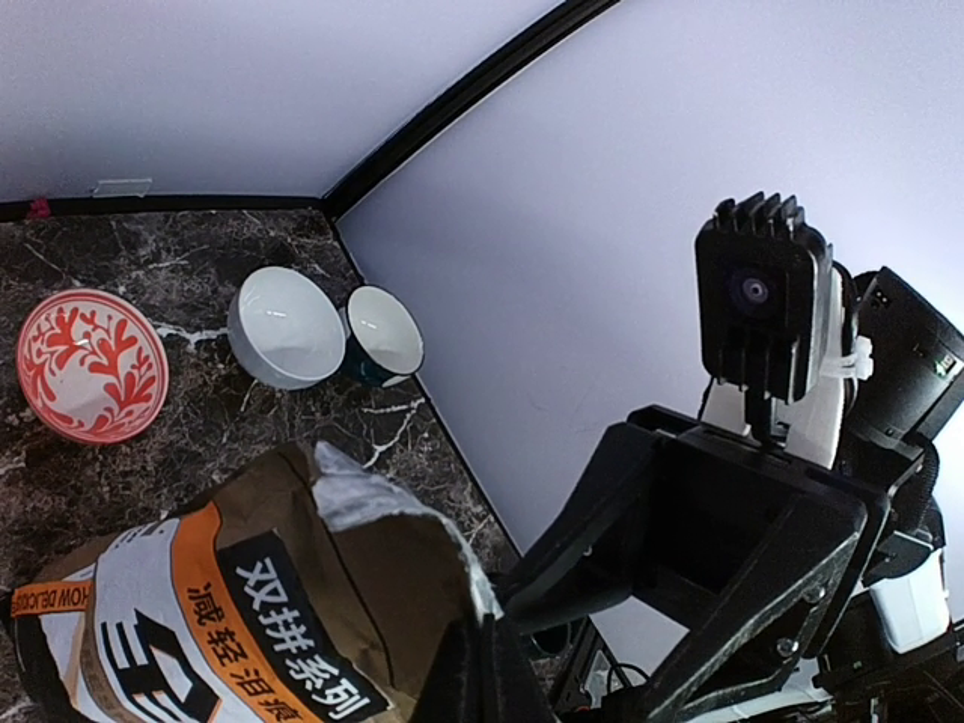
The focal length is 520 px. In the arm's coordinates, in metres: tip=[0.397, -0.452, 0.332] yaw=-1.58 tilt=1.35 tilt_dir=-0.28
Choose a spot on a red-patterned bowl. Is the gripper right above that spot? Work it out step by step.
Red-patterned bowl: at (92, 362)
Where the gripper would land: (110, 675)
Error right in the picture ≈ -0.100 m
Error up in the picture ≈ 0.199 m
Picture right, in the arm's axes = (cos(yaw), sin(yaw)) = (cos(-1.58), sin(-1.58)) = (-0.009, -1.000)
Picture up, in the arm's axes = (-sin(yaw), cos(yaw)) = (1.000, -0.009)
Move = error right · picture right + error up · picture up = -0.100 · (-0.009, -1.000) + 0.199 · (1.000, -0.009) = (0.200, 0.098) m
Goal = tip + move = (0.397, -0.452) + (0.200, 0.098) = (0.597, -0.354) m
Distance to move = √(0.200² + 0.098²) = 0.223 m
Lined up (within 0.02 m)? 0.223 ≥ 0.02, so no
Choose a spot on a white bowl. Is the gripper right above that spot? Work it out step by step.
White bowl: at (286, 332)
Where the gripper would land: (110, 675)
Error right in the picture ≈ 0.039 m
Error up in the picture ≈ 0.337 m
Picture right, in the arm's axes = (cos(yaw), sin(yaw)) = (cos(-1.58), sin(-1.58)) = (-0.009, -1.000)
Picture up, in the arm's axes = (-sin(yaw), cos(yaw)) = (1.000, -0.009)
Move = error right · picture right + error up · picture up = 0.039 · (-0.009, -1.000) + 0.337 · (1.000, -0.009) = (0.337, -0.042) m
Goal = tip + move = (0.397, -0.452) + (0.337, -0.042) = (0.734, -0.494) m
Distance to move = √(0.337² + (-0.042)²) = 0.340 m
Lined up (within 0.02 m)? 0.340 ≥ 0.02, so no
